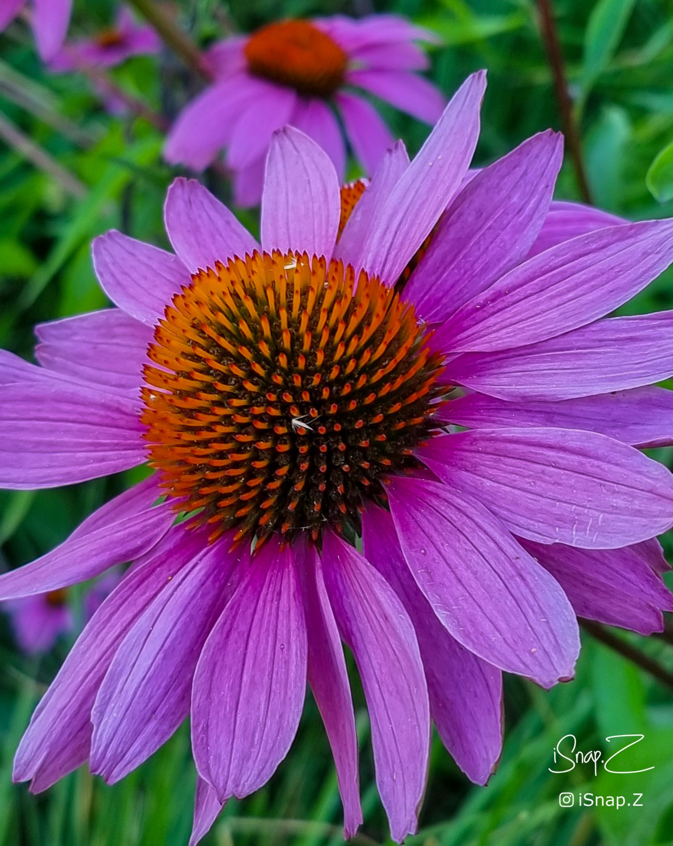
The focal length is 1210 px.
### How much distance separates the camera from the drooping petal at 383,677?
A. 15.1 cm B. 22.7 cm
A

